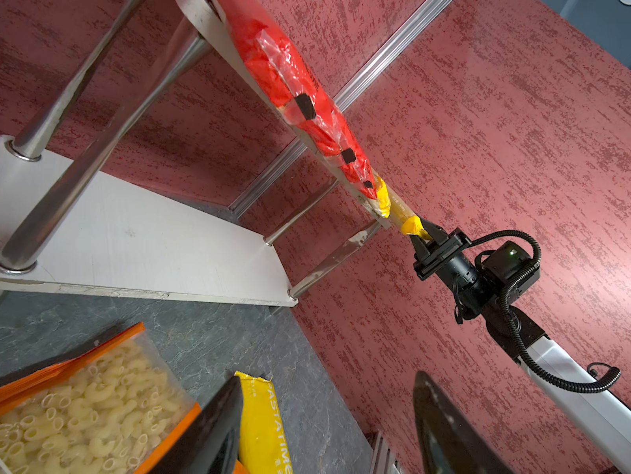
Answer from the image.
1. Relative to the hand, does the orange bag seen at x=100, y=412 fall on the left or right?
left
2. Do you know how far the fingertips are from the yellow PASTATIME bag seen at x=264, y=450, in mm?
385
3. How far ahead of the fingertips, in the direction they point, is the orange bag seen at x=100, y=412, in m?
0.100
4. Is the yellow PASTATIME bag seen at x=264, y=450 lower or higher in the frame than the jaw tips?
lower
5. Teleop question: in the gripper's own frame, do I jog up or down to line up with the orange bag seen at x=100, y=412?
down
